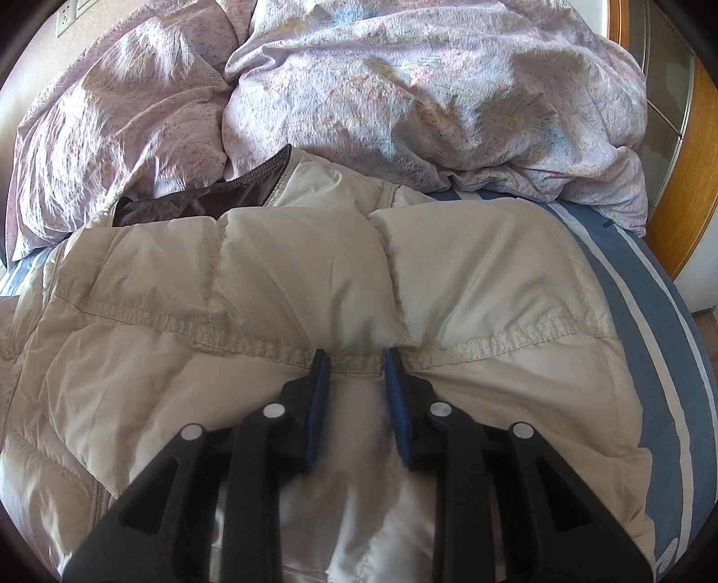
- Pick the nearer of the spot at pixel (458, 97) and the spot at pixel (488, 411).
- Closer: the spot at pixel (488, 411)
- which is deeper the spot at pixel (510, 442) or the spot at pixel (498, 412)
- The more distant is the spot at pixel (498, 412).
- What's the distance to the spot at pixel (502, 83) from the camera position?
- About 159 mm.
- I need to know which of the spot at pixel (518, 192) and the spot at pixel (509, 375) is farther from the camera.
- I'd go with the spot at pixel (518, 192).
